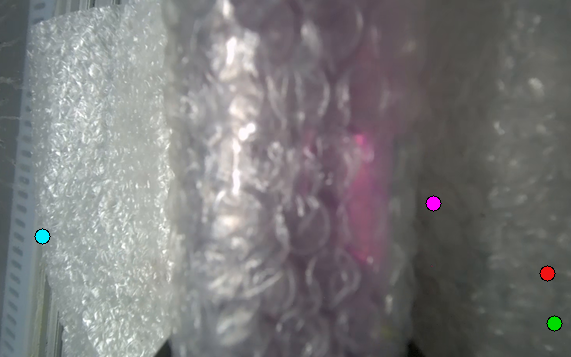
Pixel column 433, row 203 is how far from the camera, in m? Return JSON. {"value_m": 0.090}
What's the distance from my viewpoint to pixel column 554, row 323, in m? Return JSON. {"value_m": 0.077}
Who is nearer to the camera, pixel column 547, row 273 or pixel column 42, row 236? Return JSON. {"value": "pixel column 547, row 273"}
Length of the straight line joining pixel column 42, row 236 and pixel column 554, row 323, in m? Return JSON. {"value_m": 0.297}
